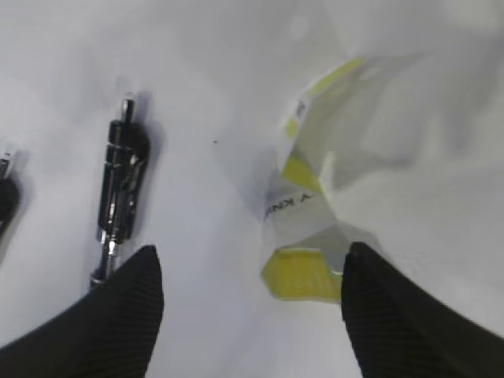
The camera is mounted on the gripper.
Prompt: How far must you still advance to be level with the pen at pixel <128, 146>?
[A] 3.9 cm [B] 2.5 cm
Response: A

Prompt: the move, not forward, that aims the claw at the pen at pixel <128, 146>?
[A] left by 4.5 cm, up by 2.2 cm [B] right by 4.5 cm, down by 2.2 cm [C] right by 4.5 cm, up by 2.2 cm [D] left by 4.5 cm, down by 2.2 cm
Response: A

